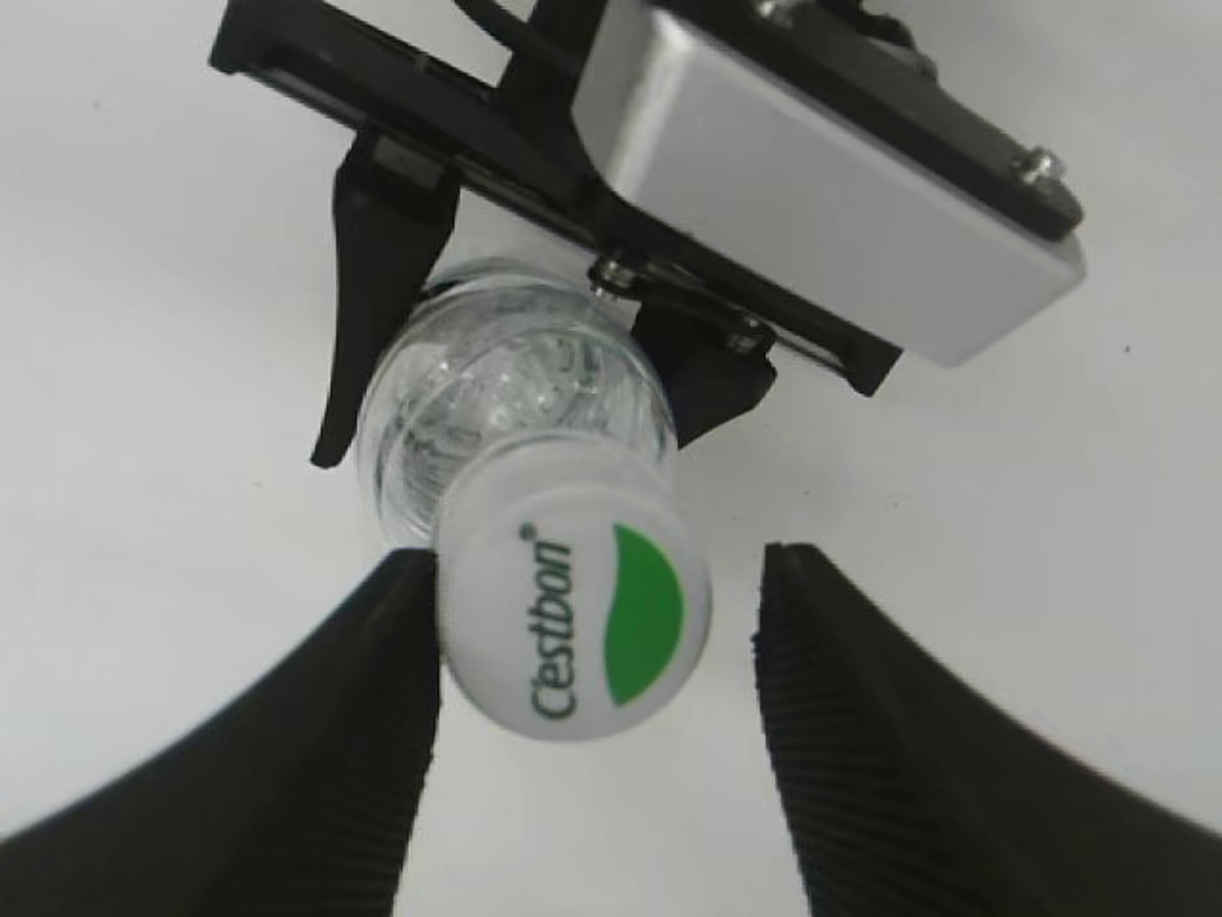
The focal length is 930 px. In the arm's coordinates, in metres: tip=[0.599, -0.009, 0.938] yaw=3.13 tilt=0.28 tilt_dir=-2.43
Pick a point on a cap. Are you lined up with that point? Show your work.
Cap: pixel (571, 583)
Spot straight below the gripper: (606, 619)
Error right in the image ≈ -0.007 m
Error up in the image ≈ 0.012 m
Image right, in the arm's axes = (cos(yaw), sin(yaw)) = (cos(3.13), sin(3.13)) = (-1.000, 0.012)
Image up, in the arm's axes = (-sin(yaw), cos(yaw)) = (-0.012, -1.000)
Move = error right × image right + error up × image up = -0.007 × (-1.000, 0.012) + 0.012 × (-0.012, -1.000) = (0.007, -0.012) m
Goal = tip + move = (0.599, -0.009) + (0.007, -0.012) = (0.606, -0.021) m
Length of the move = √(0.007² + (-0.012)²) = 0.014 m
Lined up (within 0.02 m)? 0.014 < 0.02, so yes
